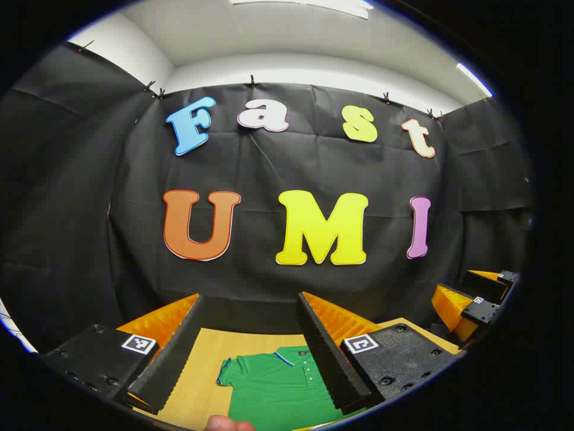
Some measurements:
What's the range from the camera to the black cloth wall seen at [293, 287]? Roughly 25.2 inches
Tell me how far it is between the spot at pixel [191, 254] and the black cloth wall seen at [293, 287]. Roughly 15.7 inches
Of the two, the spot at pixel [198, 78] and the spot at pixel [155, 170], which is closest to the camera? The spot at pixel [155, 170]
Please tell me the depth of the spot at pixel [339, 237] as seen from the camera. Roughly 27.1 inches
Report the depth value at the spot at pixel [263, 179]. Roughly 27.7 inches
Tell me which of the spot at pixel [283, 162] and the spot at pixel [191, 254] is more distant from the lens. The spot at pixel [283, 162]
